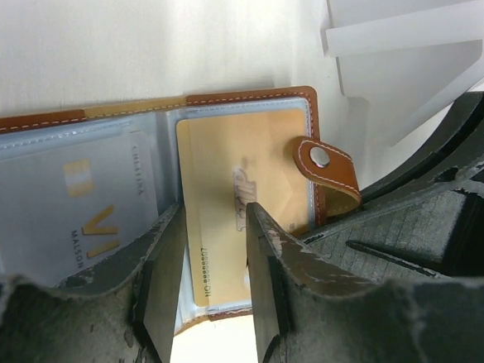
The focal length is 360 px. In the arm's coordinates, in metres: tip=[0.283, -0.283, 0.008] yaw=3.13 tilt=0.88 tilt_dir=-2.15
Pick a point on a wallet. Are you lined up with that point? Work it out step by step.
Wallet: at (17, 193)
Spot straight below the gripper: (212, 210)
Gap right in the picture ≈ -0.070 m
Gap up in the picture ≈ 0.016 m
Picture right, in the arm's axes = (cos(yaw), sin(yaw)) = (cos(3.13), sin(3.13)) = (-1.000, 0.012)
Picture up, in the arm's axes = (-sin(yaw), cos(yaw)) = (-0.012, -1.000)
Move = gap right × picture right + gap up × picture up = -0.070 × (-1.000, 0.012) + 0.016 × (-0.012, -1.000) = (0.070, -0.017) m
Target = tip + move = (0.283, -0.283) + (0.070, -0.017) = (0.353, -0.300) m
Length of the move = √(0.070² + (-0.017)²) = 0.072 m
Lined up (within 0.02 m)? 0.072 ≥ 0.02, so no
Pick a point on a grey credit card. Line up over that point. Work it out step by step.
Grey credit card: at (69, 195)
Spot straight below the gripper: (212, 210)
Gap right in the picture ≈ -0.056 m
Gap up in the picture ≈ 0.013 m
Picture right, in the arm's axes = (cos(yaw), sin(yaw)) = (cos(3.13), sin(3.13)) = (-1.000, 0.012)
Picture up, in the arm's axes = (-sin(yaw), cos(yaw)) = (-0.012, -1.000)
Move = gap right × picture right + gap up × picture up = -0.056 × (-1.000, 0.012) + 0.013 × (-0.012, -1.000) = (0.056, -0.014) m
Target = tip + move = (0.283, -0.283) + (0.056, -0.014) = (0.339, -0.297) m
Length of the move = √(0.056² + (-0.014)²) = 0.058 m
Lined up already (within 0.02 m)? 0.058 ≥ 0.02, so no
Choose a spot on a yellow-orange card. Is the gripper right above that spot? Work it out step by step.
Yellow-orange card: at (237, 164)
Spot straight below the gripper: (212, 210)
Gap right in the picture ≈ 0.006 m
Gap up in the picture ≈ 0.019 m
Picture right, in the arm's axes = (cos(yaw), sin(yaw)) = (cos(3.13), sin(3.13)) = (-1.000, 0.012)
Picture up, in the arm's axes = (-sin(yaw), cos(yaw)) = (-0.012, -1.000)
Move = gap right × picture right + gap up × picture up = 0.006 × (-1.000, 0.012) + 0.019 × (-0.012, -1.000) = (-0.006, -0.019) m
Target = tip + move = (0.283, -0.283) + (-0.006, -0.019) = (0.277, -0.302) m
Length of the move = √((-0.006)² + (-0.019)²) = 0.01992 m
Lined up (within 0.02 m)? 0.01992 < 0.02, so yes
